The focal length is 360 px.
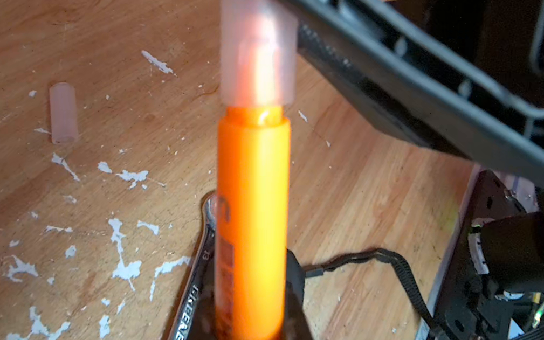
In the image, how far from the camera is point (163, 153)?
0.260m

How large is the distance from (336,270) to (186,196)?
0.132 meters

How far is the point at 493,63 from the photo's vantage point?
8.4cm

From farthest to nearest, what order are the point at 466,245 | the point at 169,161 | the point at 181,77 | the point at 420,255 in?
1. the point at 466,245
2. the point at 420,255
3. the point at 181,77
4. the point at 169,161

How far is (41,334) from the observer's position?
199mm

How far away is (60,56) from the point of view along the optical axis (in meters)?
0.240

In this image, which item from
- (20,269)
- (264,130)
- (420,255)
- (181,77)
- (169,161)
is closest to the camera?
(264,130)

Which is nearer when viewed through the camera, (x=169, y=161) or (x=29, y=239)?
(x=29, y=239)

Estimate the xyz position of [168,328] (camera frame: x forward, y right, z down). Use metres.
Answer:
(0.232, -0.064, 0.087)

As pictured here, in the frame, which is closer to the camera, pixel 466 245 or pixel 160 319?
pixel 160 319

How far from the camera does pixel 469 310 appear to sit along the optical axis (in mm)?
362

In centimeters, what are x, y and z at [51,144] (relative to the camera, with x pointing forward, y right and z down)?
(22.3, -14.2, -1.6)

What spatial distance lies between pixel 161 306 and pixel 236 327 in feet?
0.571

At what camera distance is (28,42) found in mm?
230

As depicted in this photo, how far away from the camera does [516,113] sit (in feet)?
0.248

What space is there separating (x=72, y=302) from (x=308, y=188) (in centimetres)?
18.8

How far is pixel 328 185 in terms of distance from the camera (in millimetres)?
330

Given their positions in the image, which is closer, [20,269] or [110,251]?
[20,269]

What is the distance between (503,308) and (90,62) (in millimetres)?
419

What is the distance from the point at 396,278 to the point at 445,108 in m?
0.287

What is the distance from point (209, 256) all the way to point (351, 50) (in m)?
0.206

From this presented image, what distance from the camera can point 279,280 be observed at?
7.9 cm

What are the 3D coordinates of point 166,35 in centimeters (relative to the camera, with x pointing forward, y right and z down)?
(28.9, -9.0, -10.7)
